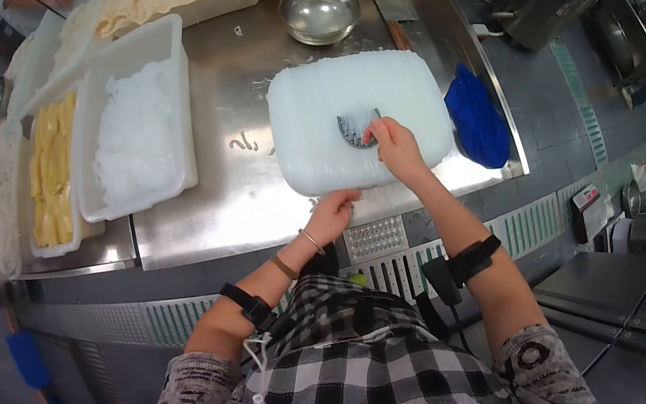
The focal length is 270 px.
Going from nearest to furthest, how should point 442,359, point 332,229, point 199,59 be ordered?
point 442,359
point 332,229
point 199,59

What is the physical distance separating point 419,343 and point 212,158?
480 mm

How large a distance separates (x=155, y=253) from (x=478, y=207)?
141.6 centimetres

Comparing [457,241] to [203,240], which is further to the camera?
[203,240]

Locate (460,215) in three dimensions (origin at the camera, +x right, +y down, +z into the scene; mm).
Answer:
(176, 20, 319)

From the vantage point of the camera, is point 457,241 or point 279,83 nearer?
point 457,241

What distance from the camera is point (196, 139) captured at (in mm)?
521

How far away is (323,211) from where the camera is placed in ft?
1.434

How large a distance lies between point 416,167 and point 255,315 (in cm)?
29.7

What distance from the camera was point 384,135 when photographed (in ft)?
1.208

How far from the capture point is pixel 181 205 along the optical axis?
0.509 metres

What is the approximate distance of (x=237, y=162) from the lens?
51.4cm

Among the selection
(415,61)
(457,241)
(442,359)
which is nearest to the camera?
(442,359)

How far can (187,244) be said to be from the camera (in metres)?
0.502

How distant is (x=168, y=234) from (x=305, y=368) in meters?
0.423

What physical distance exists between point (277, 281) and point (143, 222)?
35.6 centimetres

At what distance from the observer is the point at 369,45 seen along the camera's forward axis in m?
0.544

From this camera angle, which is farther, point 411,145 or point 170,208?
point 170,208

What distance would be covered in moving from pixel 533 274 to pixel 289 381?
1.805 meters

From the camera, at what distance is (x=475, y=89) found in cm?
52.5

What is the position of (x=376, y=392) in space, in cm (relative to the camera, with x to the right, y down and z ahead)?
(4.4, 17.5, 20.1)

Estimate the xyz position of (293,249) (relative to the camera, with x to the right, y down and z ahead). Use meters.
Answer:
(-0.045, 0.072, 0.405)

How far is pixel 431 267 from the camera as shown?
0.327 meters
